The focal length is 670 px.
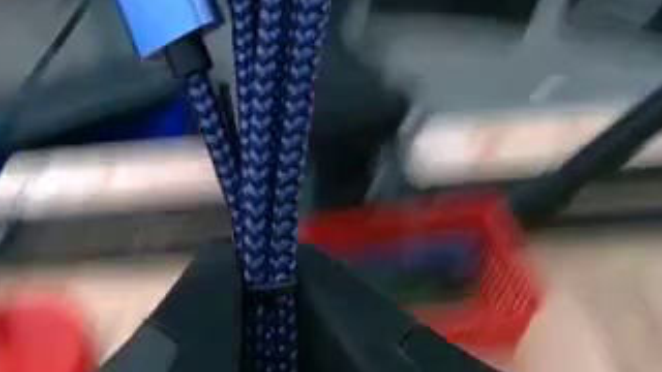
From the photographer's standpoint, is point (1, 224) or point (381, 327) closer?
point (381, 327)

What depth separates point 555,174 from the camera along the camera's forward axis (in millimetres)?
559

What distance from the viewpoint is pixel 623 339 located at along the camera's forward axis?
1.661 ft

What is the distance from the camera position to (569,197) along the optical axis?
0.56m

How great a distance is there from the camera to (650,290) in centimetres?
54.0

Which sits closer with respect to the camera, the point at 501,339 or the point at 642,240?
the point at 501,339

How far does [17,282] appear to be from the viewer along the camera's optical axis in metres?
0.59

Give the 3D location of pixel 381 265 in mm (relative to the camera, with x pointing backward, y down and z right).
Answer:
(-513, 58, 34)

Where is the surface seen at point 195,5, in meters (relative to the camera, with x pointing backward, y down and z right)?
(-0.099, -0.028, -0.021)

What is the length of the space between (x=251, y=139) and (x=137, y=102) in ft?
3.92

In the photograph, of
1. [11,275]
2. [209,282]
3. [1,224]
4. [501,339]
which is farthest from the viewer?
[1,224]

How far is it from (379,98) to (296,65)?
1.471ft

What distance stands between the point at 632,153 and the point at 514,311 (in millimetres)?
165

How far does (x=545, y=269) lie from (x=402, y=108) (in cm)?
16.7

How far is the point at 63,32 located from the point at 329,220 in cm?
296.4

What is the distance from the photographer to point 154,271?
1.937 ft

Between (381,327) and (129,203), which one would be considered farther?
(129,203)

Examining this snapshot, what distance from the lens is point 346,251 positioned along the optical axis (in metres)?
0.54

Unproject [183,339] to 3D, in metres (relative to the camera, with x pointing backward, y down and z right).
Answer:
(-0.070, 0.016, -0.016)

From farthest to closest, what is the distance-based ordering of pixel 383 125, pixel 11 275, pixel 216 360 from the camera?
pixel 11 275 > pixel 383 125 > pixel 216 360

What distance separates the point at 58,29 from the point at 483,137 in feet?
9.50

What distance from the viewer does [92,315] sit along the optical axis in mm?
552

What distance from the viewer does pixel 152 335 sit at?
70mm
